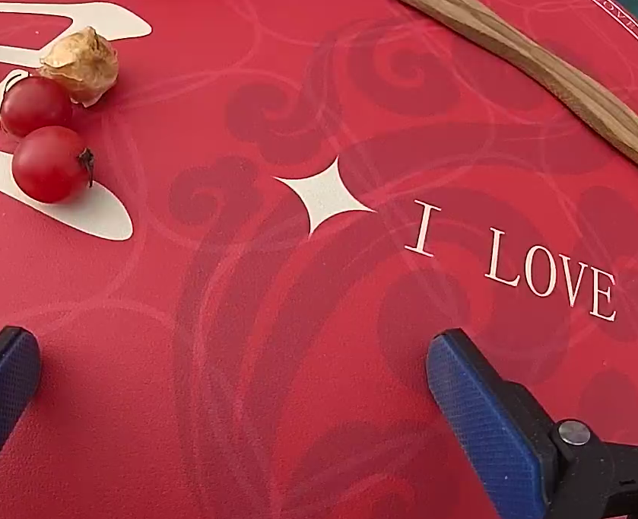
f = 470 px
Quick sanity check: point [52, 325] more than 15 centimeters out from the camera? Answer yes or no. no
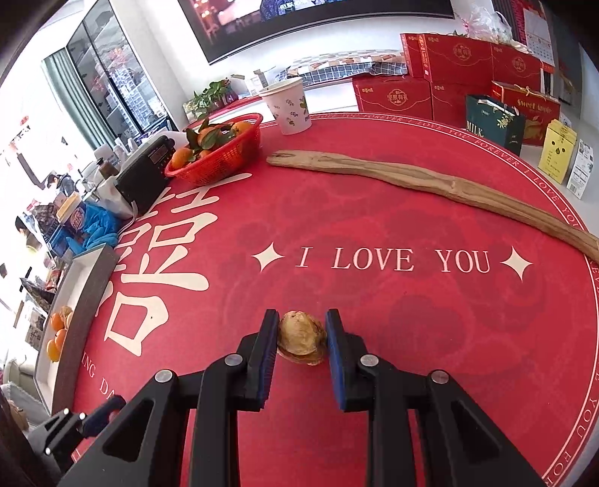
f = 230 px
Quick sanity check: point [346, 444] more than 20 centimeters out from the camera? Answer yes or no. no
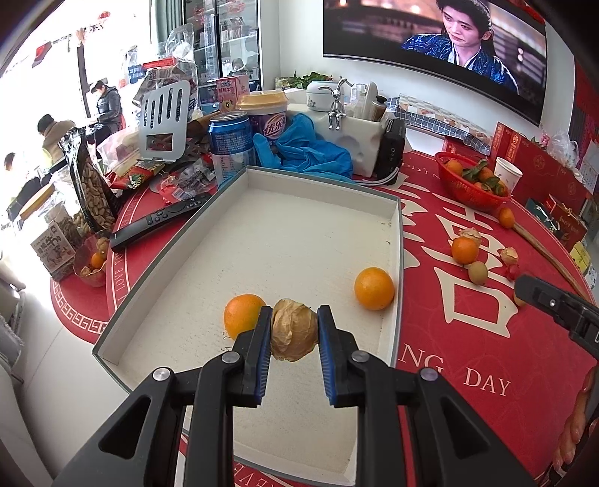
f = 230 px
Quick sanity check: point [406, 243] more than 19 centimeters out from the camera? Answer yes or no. yes
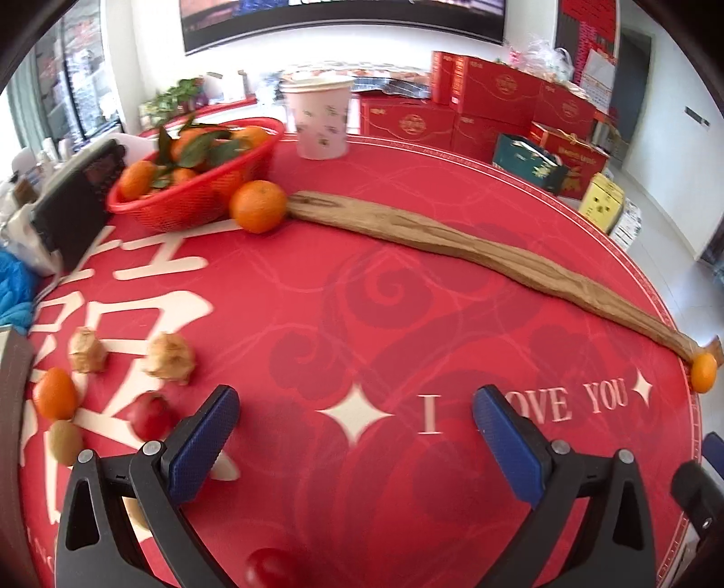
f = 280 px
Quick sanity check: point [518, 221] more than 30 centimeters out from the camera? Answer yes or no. no
